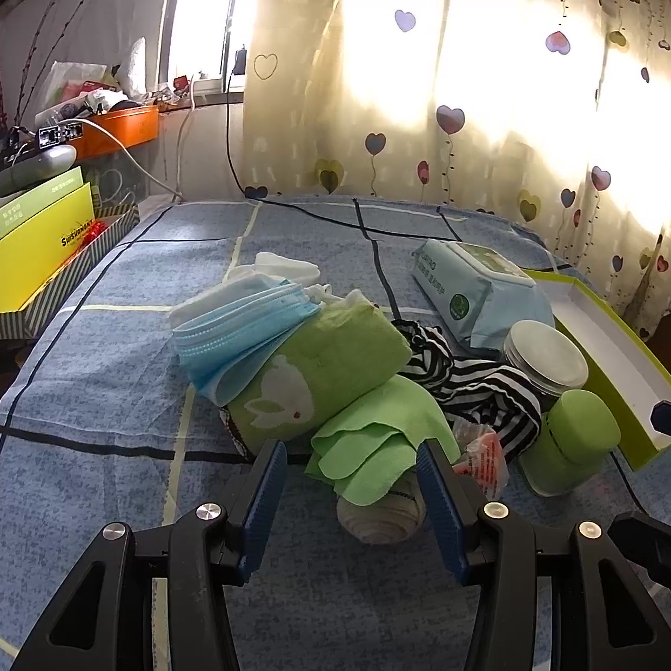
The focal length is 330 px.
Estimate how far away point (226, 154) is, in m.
0.543
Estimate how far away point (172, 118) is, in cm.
48.5
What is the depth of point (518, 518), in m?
0.072
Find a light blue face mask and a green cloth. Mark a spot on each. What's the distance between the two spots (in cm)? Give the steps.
Light blue face mask: pixel (222, 347), depth: about 15.7 cm
Green cloth: pixel (370, 442), depth: about 14.8 cm
Gap across the image: about 8.5 cm
Depth gap = 15.7 - 14.8 = 0.9 cm
Straight-line distance = sqrt(gap across the image^2 + depth gap^2) = sqrt(8.5^2 + 0.9^2) = 8.5 cm
